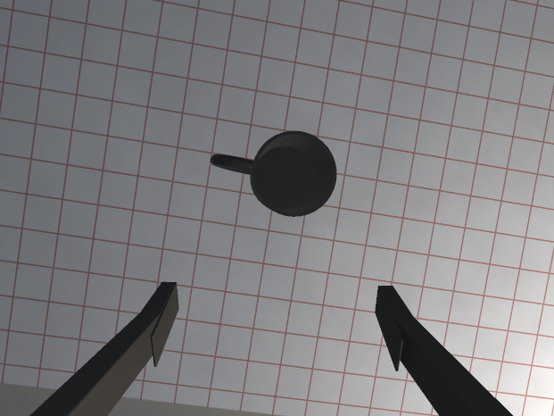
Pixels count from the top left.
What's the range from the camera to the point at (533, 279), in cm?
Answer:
44.4 centimeters or so.
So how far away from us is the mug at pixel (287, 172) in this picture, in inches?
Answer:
That's 16.3 inches.
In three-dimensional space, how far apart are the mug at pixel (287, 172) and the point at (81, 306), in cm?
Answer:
I get 24.3 centimeters.
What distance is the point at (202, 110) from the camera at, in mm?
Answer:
Roughly 410 millimeters from the viewpoint.
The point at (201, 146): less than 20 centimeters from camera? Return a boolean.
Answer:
false
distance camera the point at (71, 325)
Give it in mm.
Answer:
The point at (71, 325) sits about 407 millimeters away.
